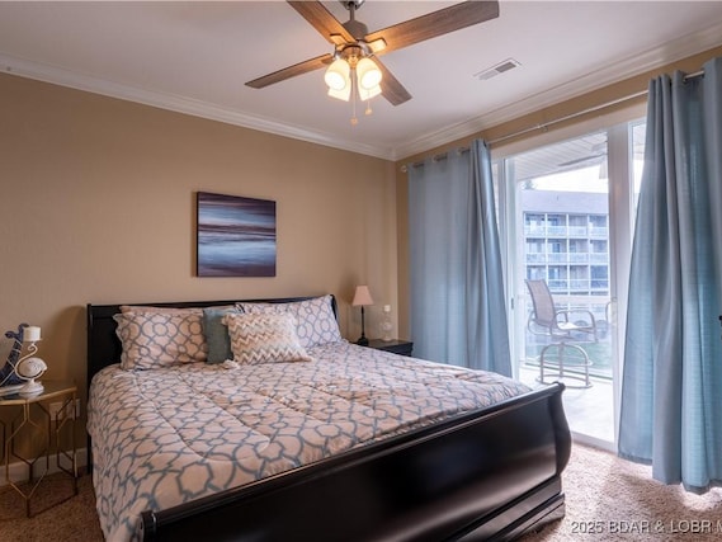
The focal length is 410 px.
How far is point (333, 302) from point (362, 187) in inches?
49.8

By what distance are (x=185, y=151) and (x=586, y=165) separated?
299 cm

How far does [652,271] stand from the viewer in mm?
2467

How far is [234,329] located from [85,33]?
1.88 meters

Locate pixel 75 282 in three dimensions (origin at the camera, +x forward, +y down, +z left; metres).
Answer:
(2.61, 0.08, 1.88)

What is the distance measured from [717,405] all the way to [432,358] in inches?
80.1

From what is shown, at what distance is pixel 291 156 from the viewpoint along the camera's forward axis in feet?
12.0

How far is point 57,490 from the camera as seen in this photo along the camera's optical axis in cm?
229

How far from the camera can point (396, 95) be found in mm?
2281

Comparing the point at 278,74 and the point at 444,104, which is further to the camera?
the point at 444,104

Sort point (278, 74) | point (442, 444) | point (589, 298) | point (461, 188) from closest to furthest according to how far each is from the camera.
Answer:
point (442, 444)
point (278, 74)
point (589, 298)
point (461, 188)

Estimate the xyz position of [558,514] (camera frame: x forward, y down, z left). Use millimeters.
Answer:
(2019, 1185, -959)

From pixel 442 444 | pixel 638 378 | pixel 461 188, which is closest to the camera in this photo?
pixel 442 444

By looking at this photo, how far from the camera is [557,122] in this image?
3.07 m

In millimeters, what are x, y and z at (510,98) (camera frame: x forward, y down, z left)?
(3192, -1331, -1151)

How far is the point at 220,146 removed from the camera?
10.7ft

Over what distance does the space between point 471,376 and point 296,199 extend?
2262mm

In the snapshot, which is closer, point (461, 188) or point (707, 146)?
point (707, 146)

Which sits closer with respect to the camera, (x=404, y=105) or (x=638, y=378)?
(x=638, y=378)

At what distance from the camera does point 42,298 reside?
8.18ft

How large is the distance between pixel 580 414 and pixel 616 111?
85.8 inches

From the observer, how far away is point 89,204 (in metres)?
2.67

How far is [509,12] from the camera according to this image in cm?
215
